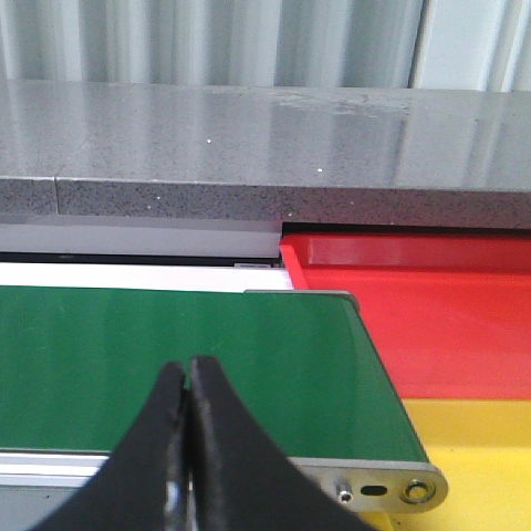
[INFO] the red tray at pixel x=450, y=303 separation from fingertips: 0.440 m
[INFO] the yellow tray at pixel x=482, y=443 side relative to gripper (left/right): right
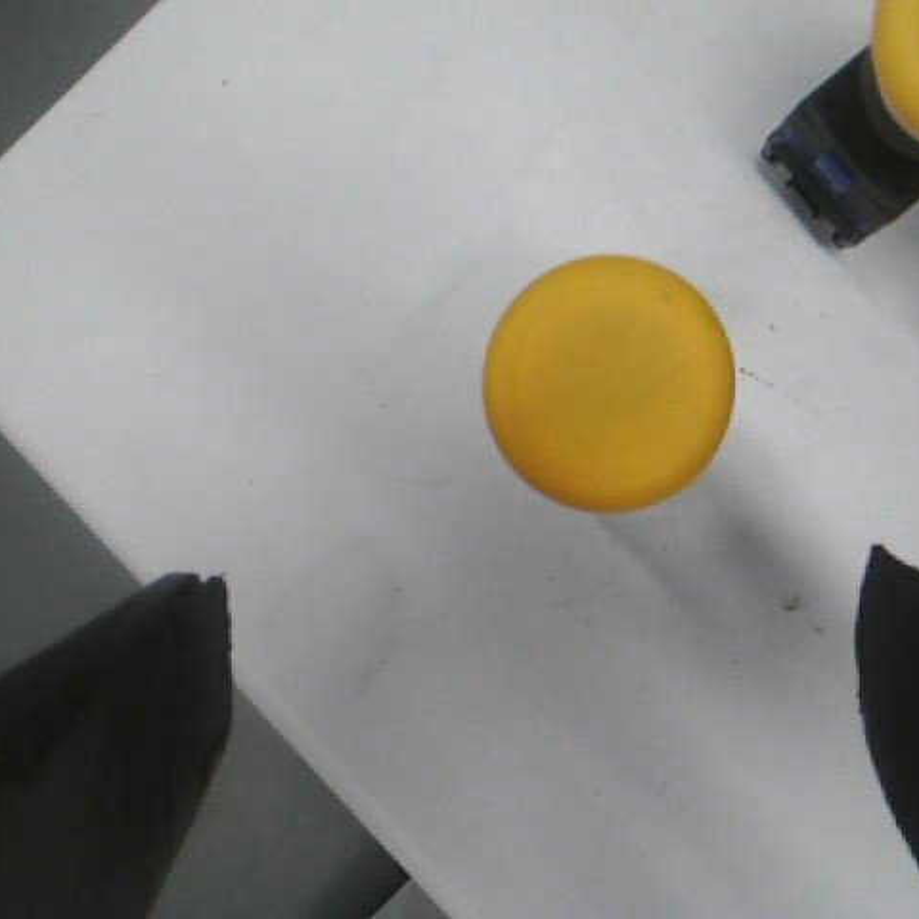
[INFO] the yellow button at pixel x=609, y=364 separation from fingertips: 0.049 m
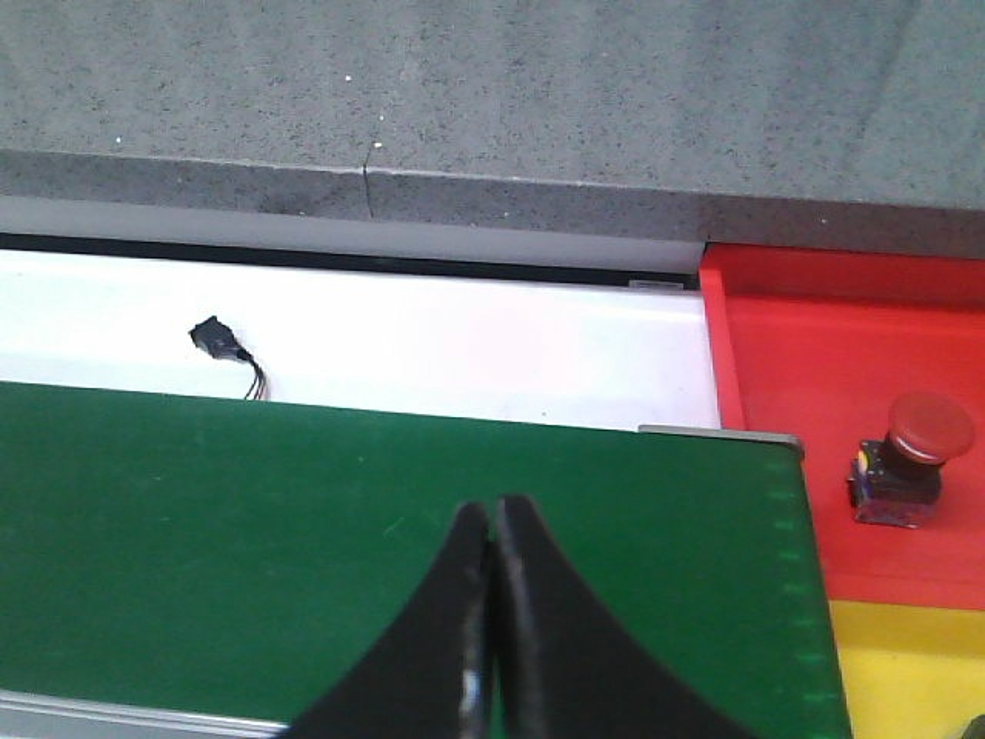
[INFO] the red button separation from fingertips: 0.315 m
